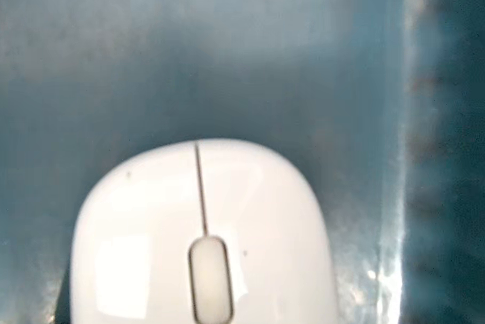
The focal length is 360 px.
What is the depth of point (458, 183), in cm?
8.7
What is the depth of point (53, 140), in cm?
8.5
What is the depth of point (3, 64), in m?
0.082
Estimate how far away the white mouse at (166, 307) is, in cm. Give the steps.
Actual span ≈ 5.5 cm
Edges: (71, 311), (336, 301)
Span in the image = √((336 − 71)² + (311 − 301)²) = 265 px
Distance = focal length × actual span / span in the image = 360 × 5.5 / 265 = 7.5 cm
